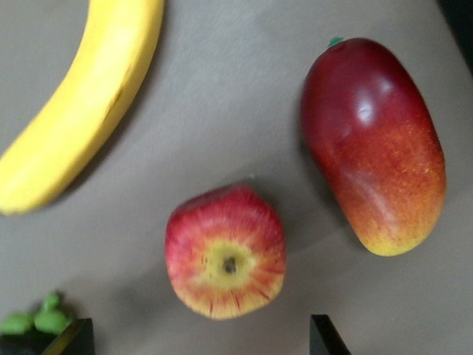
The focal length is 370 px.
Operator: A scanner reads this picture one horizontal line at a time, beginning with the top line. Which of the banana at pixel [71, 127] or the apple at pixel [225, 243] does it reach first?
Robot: the banana
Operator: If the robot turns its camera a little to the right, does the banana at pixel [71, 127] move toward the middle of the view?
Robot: no
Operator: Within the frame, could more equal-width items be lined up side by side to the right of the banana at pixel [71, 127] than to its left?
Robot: yes
